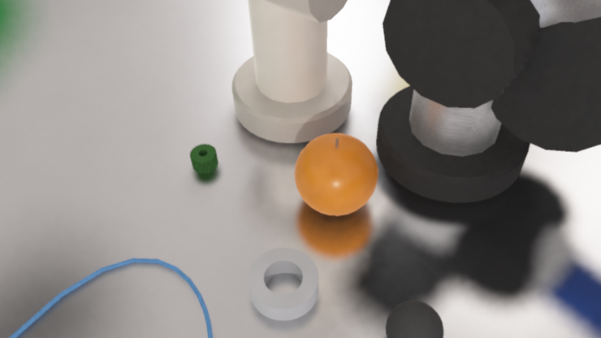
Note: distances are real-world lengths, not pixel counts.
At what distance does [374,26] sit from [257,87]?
21.0 centimetres

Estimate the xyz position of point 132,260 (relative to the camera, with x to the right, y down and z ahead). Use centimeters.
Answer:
(-14.7, 8.0, 50.5)

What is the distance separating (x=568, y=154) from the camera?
0.582 metres

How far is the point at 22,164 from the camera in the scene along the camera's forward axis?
0.590 metres

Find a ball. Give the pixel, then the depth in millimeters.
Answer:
[414, 330], 416 millimeters

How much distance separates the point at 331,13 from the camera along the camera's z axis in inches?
20.25

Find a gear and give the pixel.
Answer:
(204, 158)

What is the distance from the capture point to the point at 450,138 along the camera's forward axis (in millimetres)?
523

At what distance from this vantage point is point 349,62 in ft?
2.258

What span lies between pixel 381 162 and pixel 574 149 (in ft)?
0.574

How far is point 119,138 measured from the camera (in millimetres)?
613

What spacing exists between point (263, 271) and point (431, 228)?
0.523 feet

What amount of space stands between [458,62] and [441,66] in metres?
0.016

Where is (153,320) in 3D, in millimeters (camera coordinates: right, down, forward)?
(-120, 124, 469)

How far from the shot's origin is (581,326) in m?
0.459

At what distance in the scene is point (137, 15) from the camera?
30.26 inches

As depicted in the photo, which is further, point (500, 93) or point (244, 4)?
point (244, 4)
